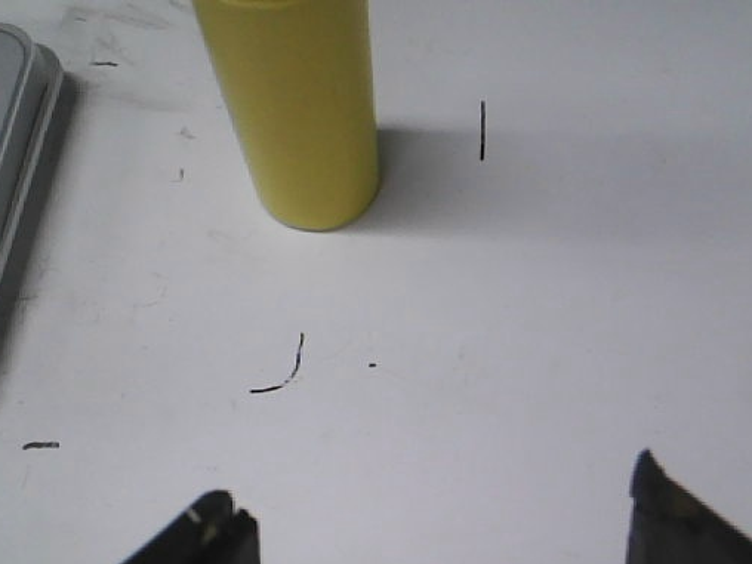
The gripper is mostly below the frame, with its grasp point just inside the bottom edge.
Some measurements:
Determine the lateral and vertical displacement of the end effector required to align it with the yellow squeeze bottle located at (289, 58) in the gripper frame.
left by 5.3cm / up by 7.3cm
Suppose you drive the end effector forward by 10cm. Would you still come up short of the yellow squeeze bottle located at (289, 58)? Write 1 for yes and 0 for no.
1
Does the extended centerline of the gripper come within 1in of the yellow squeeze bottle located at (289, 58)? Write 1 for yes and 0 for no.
0
